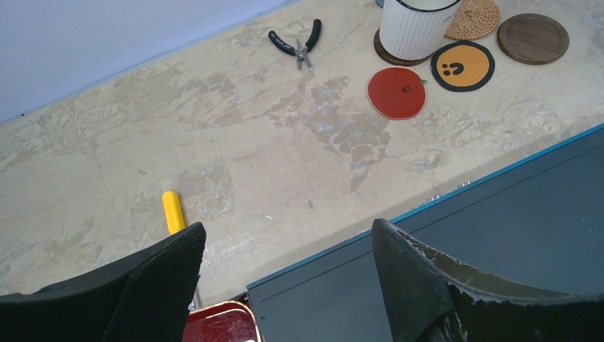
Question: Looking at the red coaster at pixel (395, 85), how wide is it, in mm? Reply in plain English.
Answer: To grasp the red coaster at pixel (395, 85), the gripper must open about 79 mm.

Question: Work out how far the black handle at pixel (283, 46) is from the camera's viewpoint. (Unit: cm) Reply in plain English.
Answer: The z-distance from the camera to the black handle at pixel (283, 46) is 46.3 cm.

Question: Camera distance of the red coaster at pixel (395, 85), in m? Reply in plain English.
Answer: Looking through the camera, the red coaster at pixel (395, 85) is about 0.426 m away.

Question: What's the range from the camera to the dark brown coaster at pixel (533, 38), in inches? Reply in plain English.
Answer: Measured from the camera, the dark brown coaster at pixel (533, 38) is 16.7 in away.

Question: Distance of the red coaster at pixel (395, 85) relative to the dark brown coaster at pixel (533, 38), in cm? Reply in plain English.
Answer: The vector from the dark brown coaster at pixel (533, 38) to the red coaster at pixel (395, 85) has a length of 20.5 cm.

